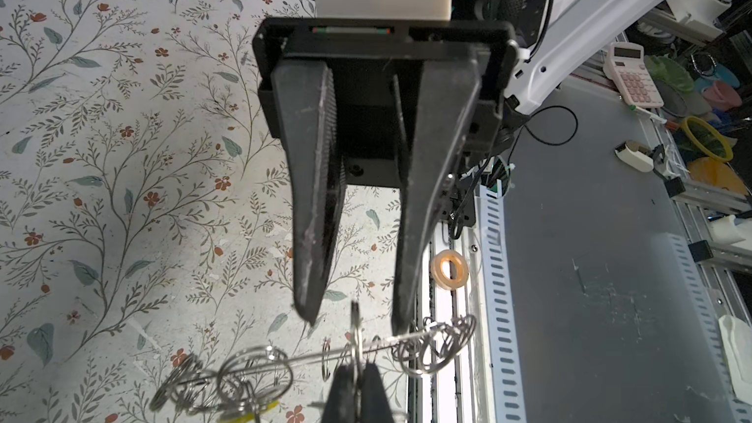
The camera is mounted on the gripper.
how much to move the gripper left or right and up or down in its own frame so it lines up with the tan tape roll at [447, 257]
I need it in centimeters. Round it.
right by 13 centimeters, down by 18 centimeters
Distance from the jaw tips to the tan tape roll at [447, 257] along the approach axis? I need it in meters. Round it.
0.29 meters
